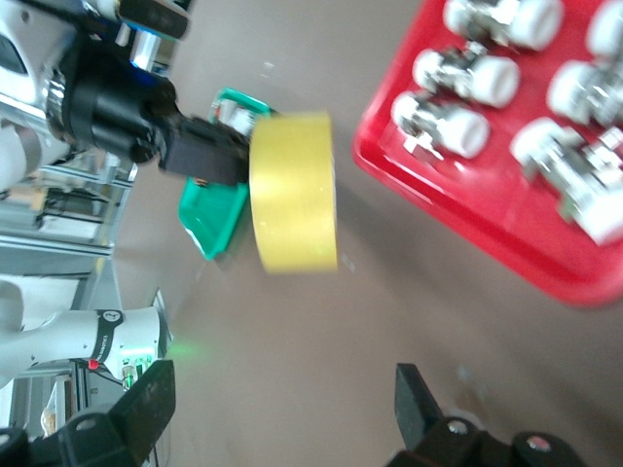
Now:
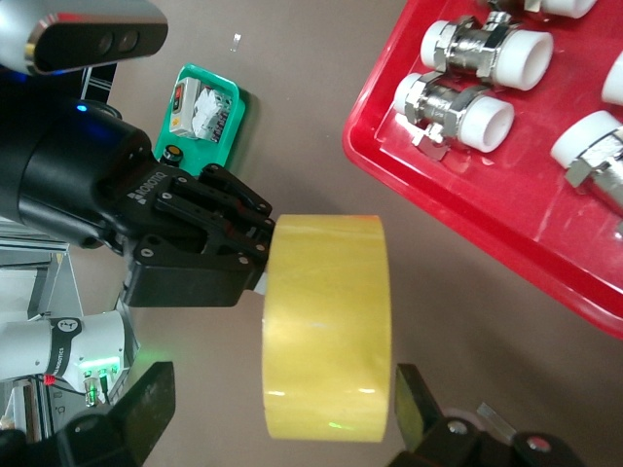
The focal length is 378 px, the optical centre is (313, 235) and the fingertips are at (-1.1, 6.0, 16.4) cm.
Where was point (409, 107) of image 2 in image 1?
[404, 120]
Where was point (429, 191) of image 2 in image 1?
[420, 188]
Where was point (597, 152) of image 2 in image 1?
[542, 150]
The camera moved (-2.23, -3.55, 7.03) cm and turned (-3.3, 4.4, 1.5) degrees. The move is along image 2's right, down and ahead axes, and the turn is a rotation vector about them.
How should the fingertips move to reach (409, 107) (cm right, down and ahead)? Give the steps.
In image 1: (404, 120)
Lens distortion: small
Corrected for the turn = (404, 120) rotated by (3.3, -4.4, -1.5) degrees = (372, 96)
Disparity in x = 372 - 409 = -37 px
Pixels from centre = 372 - 313 = 59 px
Depth = (focal length * move right - pixels from centre * move ahead) / disparity = (378 * (-2.23) - 59 * 7.03) / (-37) = (-842.94 - 414.77) / (-37) = -1257.71 / (-37) = 34.0 cm
Right of the camera = (x - centre x) * depth / focal length = (409 - 313) * 34.0 / 378 = 8.6 cm
Down from the camera = (y - centre y) * depth / focal length = (107 - 235) * 34.0 / 378 = -11.5 cm
From the fingertips = (right, down, depth) - fingertips = (8.6, -11.5, 34.0) - (-1.1, 6.0, 16.4) = (9.7, -17.5, 17.6) cm
Between the fingers? no
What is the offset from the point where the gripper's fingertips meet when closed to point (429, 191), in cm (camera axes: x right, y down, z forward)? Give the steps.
In image 1: (420, 188)
Lens distortion: small
Corrected for the turn = (420, 188) rotated by (3.3, -4.4, -1.5) degrees = (389, 164)
Disparity in x = 389 - 429 = -40 px
Pixels from centre = 389 - 313 = 76 px
Depth = (focal length * move right - pixels from centre * move ahead) / disparity = (378 * (-2.23) - 76 * 7.03) / (-40) = (-842.94 - 534.28) / (-40) = -1377.22 / (-40) = 34.4 cm
Right of the camera = (x - centre x) * depth / focal length = (429 - 313) * 34.4 / 378 = 10.6 cm
Down from the camera = (y - centre y) * depth / focal length = (191 - 235) * 34.4 / 378 = -4.0 cm
From the fingertips = (right, down, depth) - fingertips = (10.6, -4.0, 34.4) - (-1.1, 6.0, 16.4) = (11.7, -10.0, 18.0) cm
Between the fingers? no
